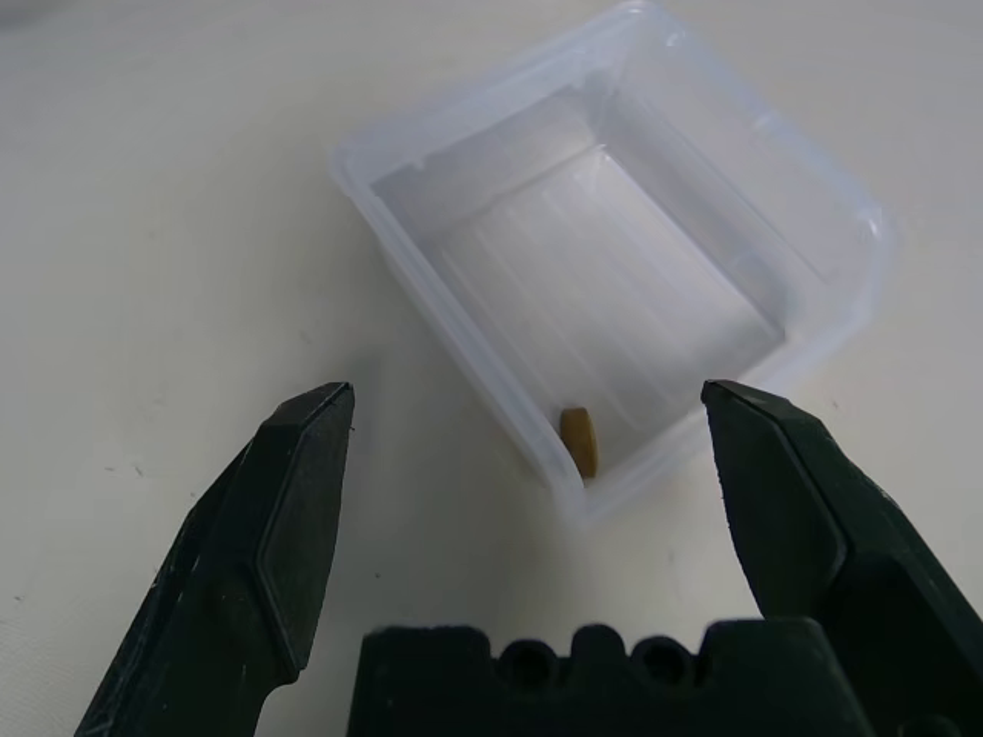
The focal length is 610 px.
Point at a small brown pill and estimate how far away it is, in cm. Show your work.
Position in the image: (579, 438)
Edges: (571, 408), (586, 479)
Size in pixels = √((586 - 571)² + (479 - 408)²) = 73 px
Real size ≈ 2.0 cm
Depth = focal length × real size / size in pixels = 610 × 2.0 / 73 = 16.7 cm
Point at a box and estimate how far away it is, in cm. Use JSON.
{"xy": [615, 261], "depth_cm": 19.5}
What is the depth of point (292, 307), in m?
0.187
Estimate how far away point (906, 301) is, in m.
0.189
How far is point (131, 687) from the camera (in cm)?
6.2
